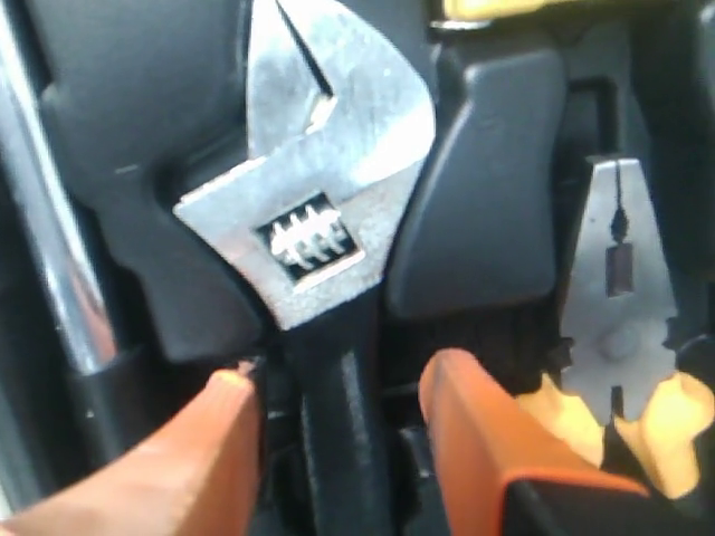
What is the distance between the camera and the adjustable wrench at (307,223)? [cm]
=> 10.9
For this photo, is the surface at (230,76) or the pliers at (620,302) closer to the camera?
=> surface at (230,76)
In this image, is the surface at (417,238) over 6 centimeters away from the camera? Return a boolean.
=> True
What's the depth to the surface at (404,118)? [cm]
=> 10.2
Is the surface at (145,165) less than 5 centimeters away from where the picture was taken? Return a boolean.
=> False
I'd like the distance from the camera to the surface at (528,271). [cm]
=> 11.2
